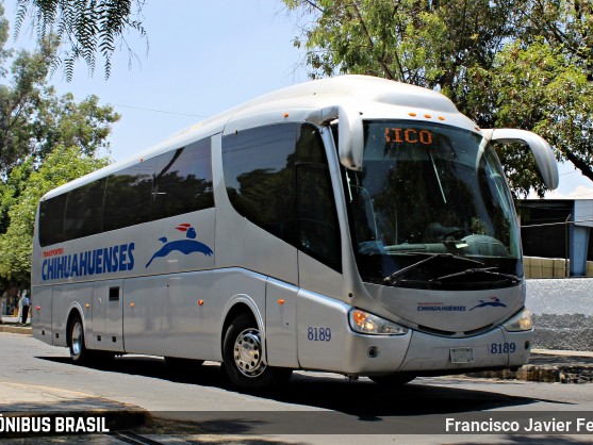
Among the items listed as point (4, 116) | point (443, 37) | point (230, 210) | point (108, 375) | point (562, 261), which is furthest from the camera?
point (4, 116)

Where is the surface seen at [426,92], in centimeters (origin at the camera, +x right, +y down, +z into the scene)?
(158, -159, 1008)

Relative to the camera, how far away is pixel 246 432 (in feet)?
24.0

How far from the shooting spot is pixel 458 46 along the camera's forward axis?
17.2 meters

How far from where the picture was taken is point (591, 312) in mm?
19208

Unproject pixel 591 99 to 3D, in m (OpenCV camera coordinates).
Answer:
(4.84, -2.02, 13.59)

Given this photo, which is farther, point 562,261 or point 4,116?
point 4,116

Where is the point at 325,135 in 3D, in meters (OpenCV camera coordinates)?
(0.32, -0.97, 9.24)

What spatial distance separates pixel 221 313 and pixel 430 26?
29.1ft

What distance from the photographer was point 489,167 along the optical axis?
9718mm

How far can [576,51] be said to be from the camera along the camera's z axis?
15.1 metres

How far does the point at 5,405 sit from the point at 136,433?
1369 mm

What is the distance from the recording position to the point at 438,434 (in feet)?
23.9

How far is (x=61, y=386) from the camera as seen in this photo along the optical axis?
11344 mm

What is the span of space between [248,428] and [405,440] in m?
1.48

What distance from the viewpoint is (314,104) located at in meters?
9.64

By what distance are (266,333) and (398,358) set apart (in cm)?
192

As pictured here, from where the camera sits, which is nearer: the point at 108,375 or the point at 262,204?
the point at 262,204

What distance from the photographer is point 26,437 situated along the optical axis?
6.43 m

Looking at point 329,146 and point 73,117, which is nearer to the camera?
point 329,146

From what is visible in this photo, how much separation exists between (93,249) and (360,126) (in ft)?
27.9

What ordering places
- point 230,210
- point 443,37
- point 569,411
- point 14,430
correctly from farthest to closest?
point 443,37 → point 230,210 → point 569,411 → point 14,430

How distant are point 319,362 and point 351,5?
10951mm
